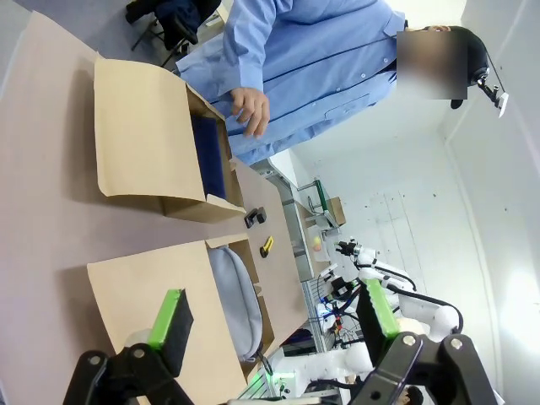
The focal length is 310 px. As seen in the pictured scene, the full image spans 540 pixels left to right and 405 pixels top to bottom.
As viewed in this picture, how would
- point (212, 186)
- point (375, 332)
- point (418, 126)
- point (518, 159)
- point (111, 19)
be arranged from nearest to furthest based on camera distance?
point (375, 332), point (212, 186), point (111, 19), point (518, 159), point (418, 126)

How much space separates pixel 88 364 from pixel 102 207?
0.331 metres

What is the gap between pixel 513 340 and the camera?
7.945ft

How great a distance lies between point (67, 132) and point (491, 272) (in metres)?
3.934

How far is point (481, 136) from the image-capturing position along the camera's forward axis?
275.1 cm

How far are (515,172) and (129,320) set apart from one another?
3298 millimetres

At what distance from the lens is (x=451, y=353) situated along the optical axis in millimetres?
78

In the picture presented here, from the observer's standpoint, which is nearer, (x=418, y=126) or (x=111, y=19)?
(x=111, y=19)

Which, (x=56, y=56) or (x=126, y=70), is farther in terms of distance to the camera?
(x=126, y=70)

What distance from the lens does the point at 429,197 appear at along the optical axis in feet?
11.071

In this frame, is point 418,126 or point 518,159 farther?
point 418,126

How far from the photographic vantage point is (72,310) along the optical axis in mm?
273

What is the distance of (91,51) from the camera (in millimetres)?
395

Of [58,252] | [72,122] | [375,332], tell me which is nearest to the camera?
[375,332]

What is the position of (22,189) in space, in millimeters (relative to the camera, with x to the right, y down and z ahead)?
(-263, -19, 249)

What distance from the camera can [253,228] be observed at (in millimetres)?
899

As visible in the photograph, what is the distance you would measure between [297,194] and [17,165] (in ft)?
6.796

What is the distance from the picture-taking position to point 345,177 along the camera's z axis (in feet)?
12.206

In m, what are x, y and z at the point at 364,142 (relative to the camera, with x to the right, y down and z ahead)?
(1.177, -0.802, 3.604)

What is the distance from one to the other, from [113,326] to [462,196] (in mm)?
3932

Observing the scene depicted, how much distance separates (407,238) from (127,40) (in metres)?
3.412

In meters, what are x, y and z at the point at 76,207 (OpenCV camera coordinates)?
(-0.236, 0.001, 0.323)

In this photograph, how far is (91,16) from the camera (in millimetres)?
1423
